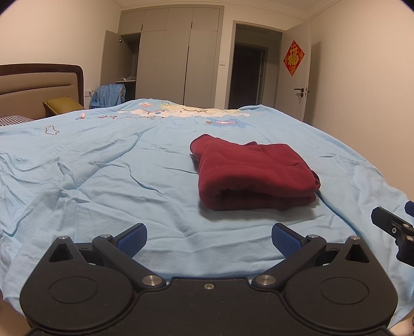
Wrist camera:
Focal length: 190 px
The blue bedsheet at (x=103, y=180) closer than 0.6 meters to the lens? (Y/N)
Y.
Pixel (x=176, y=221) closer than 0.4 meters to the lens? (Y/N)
Y.
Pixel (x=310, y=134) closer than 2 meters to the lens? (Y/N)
Y.
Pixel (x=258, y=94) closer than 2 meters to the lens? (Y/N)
N.
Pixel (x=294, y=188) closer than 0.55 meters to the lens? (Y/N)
Y.
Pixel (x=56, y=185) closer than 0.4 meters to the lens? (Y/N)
Y.
